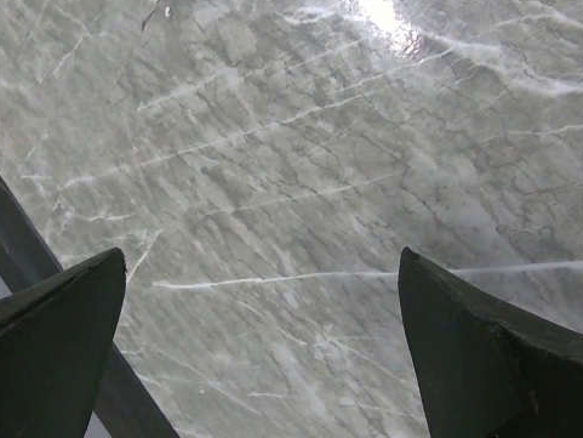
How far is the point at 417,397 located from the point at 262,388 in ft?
0.34

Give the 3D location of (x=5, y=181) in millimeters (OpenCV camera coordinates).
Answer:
(-241, -32, 389)

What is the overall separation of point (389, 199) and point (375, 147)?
0.02 meters

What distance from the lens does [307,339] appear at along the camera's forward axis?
250mm

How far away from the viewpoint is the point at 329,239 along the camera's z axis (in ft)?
0.71

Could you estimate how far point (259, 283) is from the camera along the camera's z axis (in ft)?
0.83

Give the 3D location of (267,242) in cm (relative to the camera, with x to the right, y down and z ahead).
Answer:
(-1.2, 1.1, 23.9)

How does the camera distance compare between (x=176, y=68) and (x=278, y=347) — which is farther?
(x=278, y=347)

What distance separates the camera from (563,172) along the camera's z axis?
0.15 meters

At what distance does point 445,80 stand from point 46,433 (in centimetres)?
15.1

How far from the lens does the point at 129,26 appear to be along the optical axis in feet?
0.77

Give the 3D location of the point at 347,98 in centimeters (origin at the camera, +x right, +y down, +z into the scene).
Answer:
(2.1, -4.6, 18.3)

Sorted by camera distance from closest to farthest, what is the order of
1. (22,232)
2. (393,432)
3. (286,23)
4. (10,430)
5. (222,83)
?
(10,430) < (286,23) < (222,83) < (393,432) < (22,232)

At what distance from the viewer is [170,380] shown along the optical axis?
0.35m

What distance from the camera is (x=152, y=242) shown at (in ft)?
0.97

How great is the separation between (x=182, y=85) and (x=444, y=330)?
17.4cm

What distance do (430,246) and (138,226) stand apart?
18.7 cm

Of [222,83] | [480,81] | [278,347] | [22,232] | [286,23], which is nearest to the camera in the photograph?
[480,81]

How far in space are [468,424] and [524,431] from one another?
0.074ft

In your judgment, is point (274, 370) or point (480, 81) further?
point (274, 370)

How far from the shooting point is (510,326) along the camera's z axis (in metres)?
0.09

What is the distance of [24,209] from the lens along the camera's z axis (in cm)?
38.7

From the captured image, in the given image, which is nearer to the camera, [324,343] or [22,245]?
[324,343]
